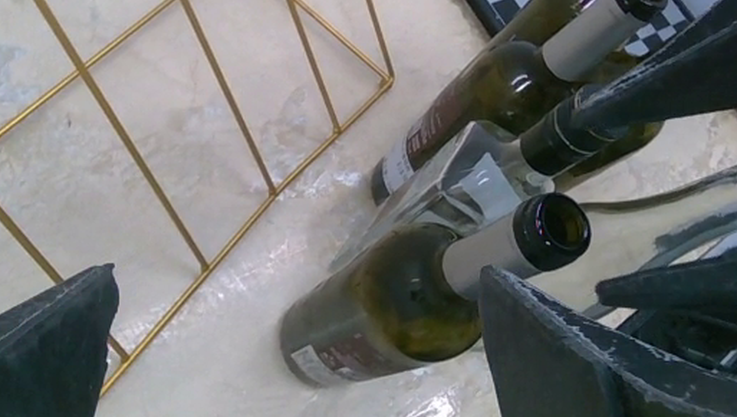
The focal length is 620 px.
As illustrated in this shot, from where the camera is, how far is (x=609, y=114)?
0.233 m

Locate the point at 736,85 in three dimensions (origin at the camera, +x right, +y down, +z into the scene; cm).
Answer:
(12.5, -4.2, 21.5)

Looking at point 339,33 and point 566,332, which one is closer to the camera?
point 566,332

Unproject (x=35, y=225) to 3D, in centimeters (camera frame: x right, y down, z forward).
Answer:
(-24.3, 1.2, 43.4)

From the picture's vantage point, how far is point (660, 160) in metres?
0.709

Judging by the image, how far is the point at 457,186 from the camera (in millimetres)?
350

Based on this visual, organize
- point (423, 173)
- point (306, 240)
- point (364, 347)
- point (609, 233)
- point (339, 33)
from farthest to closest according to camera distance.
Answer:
point (339, 33) → point (306, 240) → point (423, 173) → point (609, 233) → point (364, 347)

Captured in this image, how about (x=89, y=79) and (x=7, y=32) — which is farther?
(x=7, y=32)

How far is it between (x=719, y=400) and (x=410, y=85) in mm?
555

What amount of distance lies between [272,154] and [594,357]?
1.496 ft

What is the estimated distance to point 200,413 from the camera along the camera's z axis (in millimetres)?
437

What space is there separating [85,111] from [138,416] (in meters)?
0.237

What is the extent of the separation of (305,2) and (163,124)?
19.9cm

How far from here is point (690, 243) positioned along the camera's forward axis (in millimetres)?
334

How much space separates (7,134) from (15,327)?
1.365ft

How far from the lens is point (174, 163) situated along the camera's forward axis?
491 mm

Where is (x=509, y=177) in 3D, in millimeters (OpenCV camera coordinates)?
(75, -17, 336)

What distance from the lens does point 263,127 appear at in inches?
21.00

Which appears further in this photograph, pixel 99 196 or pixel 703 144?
pixel 703 144

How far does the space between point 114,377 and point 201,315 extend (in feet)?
0.252

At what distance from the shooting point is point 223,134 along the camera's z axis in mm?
516

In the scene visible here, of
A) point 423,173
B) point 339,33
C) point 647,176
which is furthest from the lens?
point 647,176

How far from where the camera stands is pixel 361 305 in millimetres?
325
